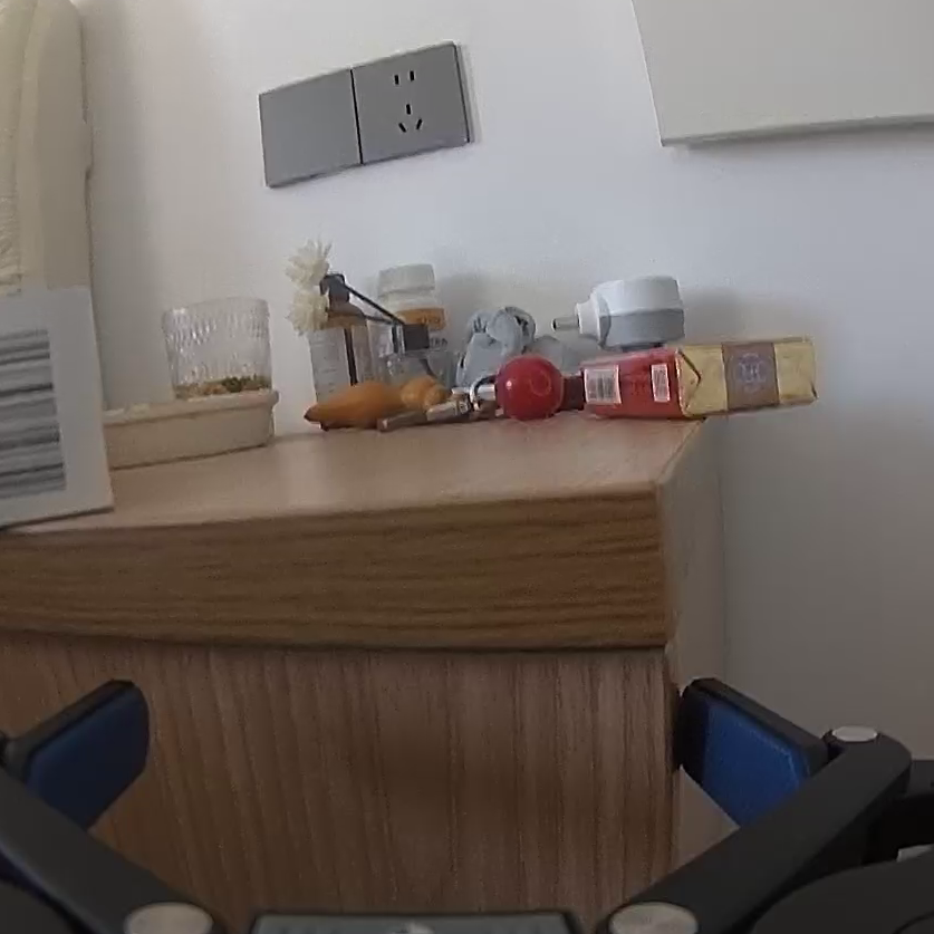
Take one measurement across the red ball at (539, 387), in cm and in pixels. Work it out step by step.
Physical size ≈ 3.0 cm
Endpoints: (496, 387), (564, 387)
Size in the image = 564 - 496 = 68 px
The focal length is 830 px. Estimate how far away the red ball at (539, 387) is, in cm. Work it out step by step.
Distance from the camera = focal length * physical size / size in the image = 830 * 3.0 / 68 = 36.6 cm
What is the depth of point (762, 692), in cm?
55.3
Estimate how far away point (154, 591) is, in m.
0.153
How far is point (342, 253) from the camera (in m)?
0.616
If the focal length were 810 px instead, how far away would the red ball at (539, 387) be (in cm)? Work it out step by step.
Distance from the camera = focal length * physical size / size in the image = 810 * 3.0 / 68 = 35.7 cm
